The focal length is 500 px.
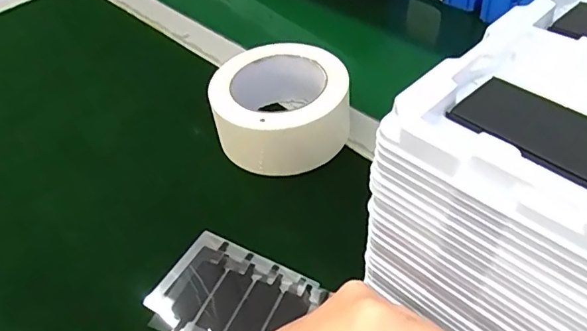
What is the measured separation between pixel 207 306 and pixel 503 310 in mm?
176

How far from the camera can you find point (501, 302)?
0.714 feet

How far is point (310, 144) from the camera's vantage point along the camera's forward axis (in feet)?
1.22

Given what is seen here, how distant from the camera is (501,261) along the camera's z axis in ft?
0.66

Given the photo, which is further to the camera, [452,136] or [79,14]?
[79,14]

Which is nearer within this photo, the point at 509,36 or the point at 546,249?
the point at 546,249

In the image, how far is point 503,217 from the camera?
0.620 feet

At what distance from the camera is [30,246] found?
1.190 ft

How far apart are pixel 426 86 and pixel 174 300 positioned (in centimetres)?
20.7

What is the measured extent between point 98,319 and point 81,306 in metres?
0.02

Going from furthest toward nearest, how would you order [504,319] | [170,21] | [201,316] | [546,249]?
[170,21], [201,316], [504,319], [546,249]

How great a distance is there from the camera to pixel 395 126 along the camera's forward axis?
20.9 cm

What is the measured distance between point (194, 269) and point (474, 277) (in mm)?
186

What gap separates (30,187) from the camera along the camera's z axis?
0.40 meters

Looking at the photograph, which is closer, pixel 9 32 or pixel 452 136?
pixel 452 136

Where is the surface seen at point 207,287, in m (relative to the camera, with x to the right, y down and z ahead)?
(-0.056, 0.079, 0.323)

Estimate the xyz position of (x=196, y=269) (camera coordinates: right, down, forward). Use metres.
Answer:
(-0.065, 0.070, 0.333)

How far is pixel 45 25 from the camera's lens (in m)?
0.67

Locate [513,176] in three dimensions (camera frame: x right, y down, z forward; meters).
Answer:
(0.082, 0.004, 0.184)

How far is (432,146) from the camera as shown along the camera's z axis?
198 mm

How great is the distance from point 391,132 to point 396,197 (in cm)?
3.6

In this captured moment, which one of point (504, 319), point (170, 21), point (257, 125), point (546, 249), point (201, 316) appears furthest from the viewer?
point (170, 21)
